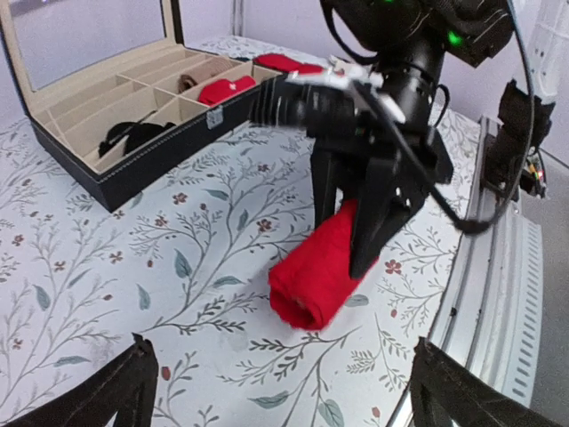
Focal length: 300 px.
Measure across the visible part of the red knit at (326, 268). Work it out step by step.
Physical size ≈ 4.5 cm
Edges: (303, 242), (350, 295)
Size in pixels = √((350 − 303)² + (295 − 242)²) = 71 px
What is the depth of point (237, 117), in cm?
40.2
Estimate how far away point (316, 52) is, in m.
0.729
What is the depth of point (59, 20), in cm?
39.4
